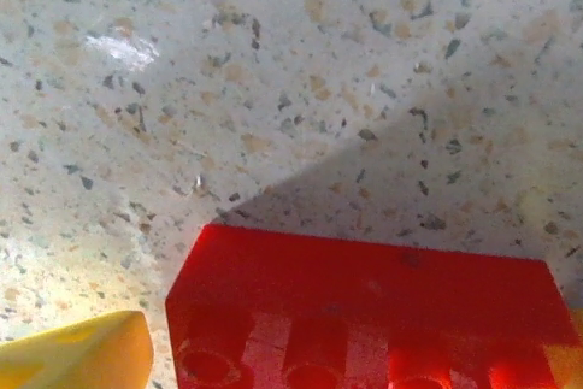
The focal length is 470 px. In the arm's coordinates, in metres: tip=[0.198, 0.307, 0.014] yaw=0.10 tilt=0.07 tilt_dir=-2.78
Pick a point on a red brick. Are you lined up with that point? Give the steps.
Red brick: pixel (366, 329)
Where the gripper would land: (350, 334)
Gap right in the picture: about 0.004 m
Gap up in the picture: about 0.018 m
Picture right, in the arm's axes = (cos(yaw), sin(yaw)) = (cos(0.10), sin(0.10)) = (0.995, 0.100)
Picture up, in the arm's axes = (-sin(yaw), cos(yaw)) = (-0.100, 0.995)
Move = gap right * picture right + gap up * picture up = 0.004 * (0.995, 0.100) + 0.018 * (-0.100, 0.995) = (0.002, 0.018) m
Target = tip + move = (0.198, 0.307) + (0.002, 0.018) = (0.200, 0.325) m
Length of the move = sqrt(0.002^2 + 0.018^2) = 0.018 m
Lined up (within 0.02 m)? 0.018 < 0.02, so yes
